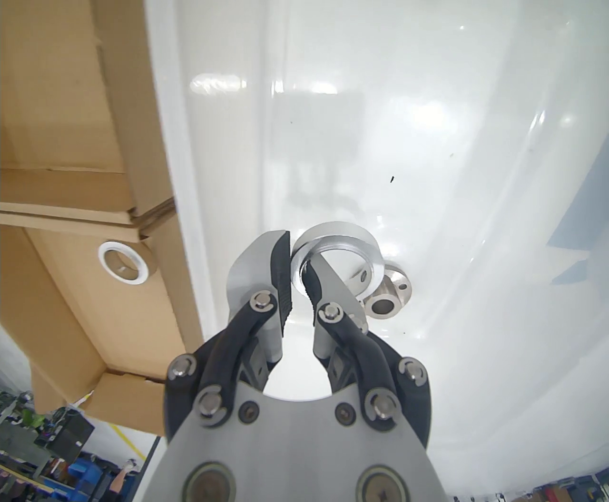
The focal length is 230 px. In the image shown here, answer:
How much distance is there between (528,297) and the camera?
0.661 ft

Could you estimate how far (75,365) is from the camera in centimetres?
29.7

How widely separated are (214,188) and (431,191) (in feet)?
0.530

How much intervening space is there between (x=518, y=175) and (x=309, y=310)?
19.9cm

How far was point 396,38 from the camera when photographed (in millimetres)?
119

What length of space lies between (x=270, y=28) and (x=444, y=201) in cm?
15.8

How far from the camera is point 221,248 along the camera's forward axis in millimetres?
204

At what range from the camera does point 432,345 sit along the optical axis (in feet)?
0.805

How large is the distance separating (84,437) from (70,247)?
3.923 metres

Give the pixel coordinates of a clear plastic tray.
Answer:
(428,143)

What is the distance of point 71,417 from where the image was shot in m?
2.333

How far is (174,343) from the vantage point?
0.931ft

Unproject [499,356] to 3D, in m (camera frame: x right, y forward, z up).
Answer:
(0.237, 0.250, -0.120)

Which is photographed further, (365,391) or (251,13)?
(251,13)

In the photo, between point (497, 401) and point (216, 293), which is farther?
point (497, 401)

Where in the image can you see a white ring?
[122,263]

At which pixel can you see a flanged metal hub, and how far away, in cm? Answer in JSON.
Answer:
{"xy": [387, 297], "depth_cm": 18.4}

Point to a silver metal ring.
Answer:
[343, 241]

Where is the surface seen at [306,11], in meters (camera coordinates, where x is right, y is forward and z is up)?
(0.005, 0.117, 0.134)

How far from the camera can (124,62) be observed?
0.093m

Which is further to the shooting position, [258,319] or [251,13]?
[251,13]
